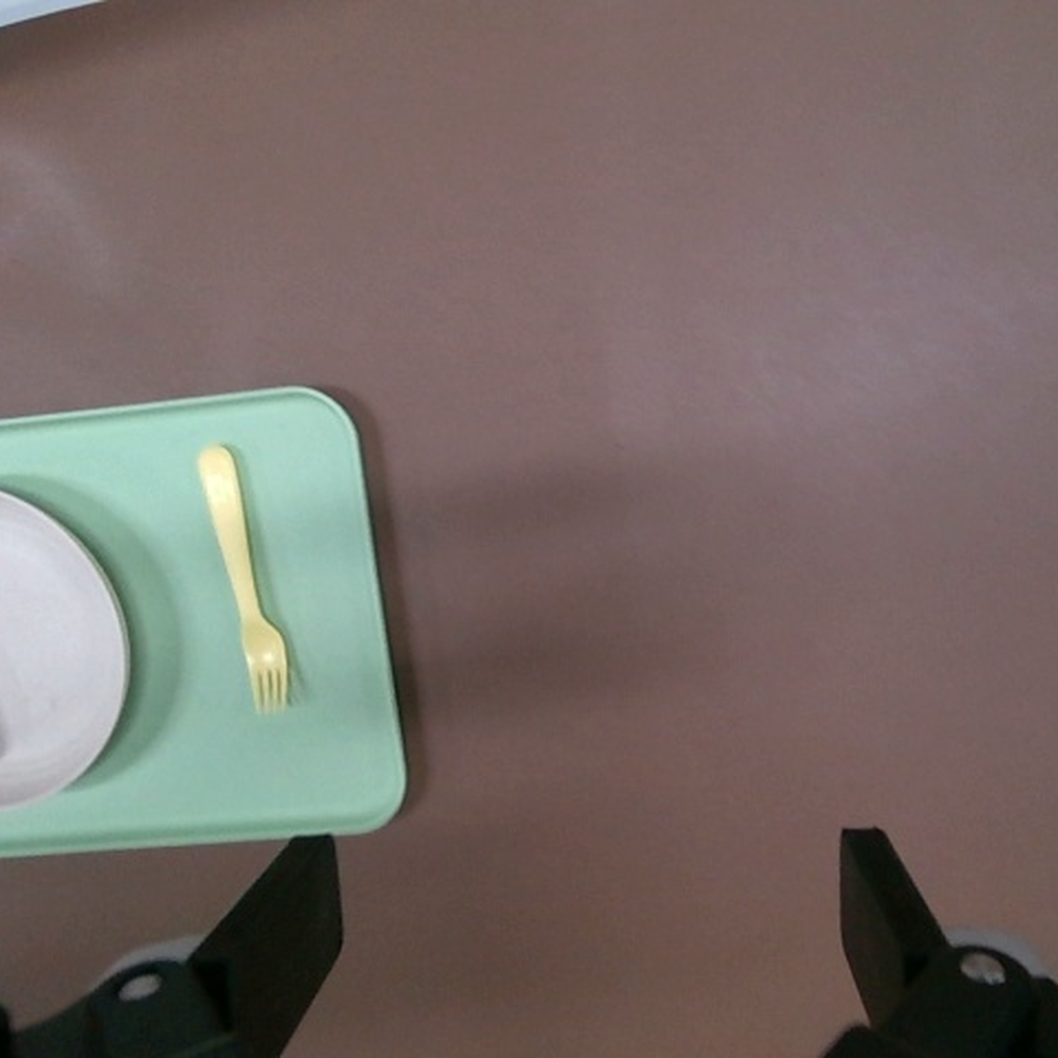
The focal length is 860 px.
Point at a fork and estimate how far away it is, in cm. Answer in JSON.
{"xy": [241, 580], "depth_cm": 49.9}
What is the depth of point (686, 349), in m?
0.472
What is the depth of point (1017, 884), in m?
0.497
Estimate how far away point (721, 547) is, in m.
0.484
